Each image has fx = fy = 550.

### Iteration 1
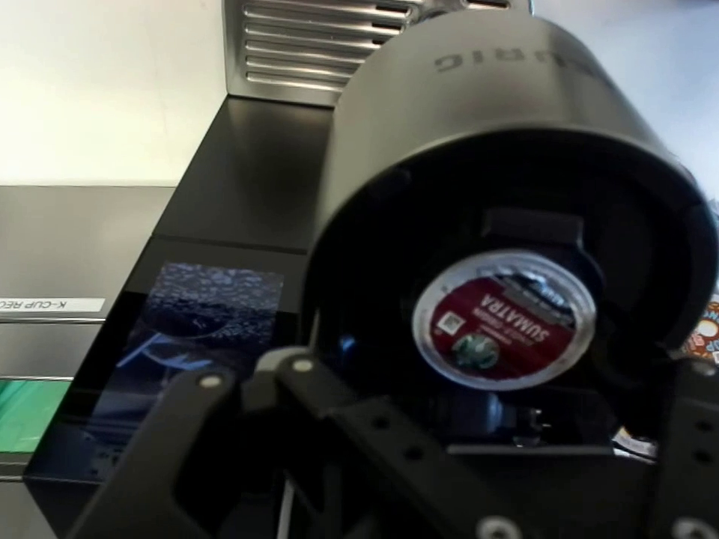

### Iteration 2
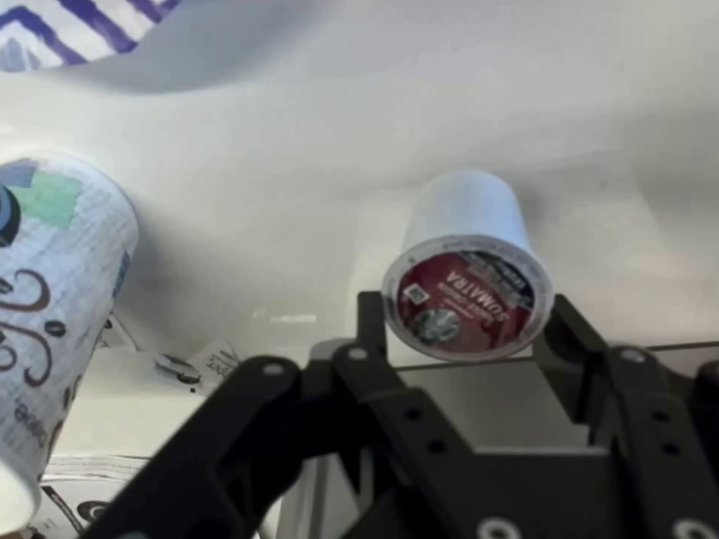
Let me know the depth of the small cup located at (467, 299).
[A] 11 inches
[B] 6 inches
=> [B]
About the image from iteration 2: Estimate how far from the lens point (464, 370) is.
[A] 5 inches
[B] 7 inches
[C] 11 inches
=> [C]
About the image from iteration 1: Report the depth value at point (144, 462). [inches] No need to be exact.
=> 4 inches
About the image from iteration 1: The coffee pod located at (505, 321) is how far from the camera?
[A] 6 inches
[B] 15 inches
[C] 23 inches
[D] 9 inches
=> [A]
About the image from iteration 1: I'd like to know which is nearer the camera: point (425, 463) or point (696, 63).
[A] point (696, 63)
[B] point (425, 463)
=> [B]
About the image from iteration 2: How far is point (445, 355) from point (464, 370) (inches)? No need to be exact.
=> 4 inches
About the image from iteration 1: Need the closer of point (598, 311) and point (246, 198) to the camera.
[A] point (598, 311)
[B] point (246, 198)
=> [A]
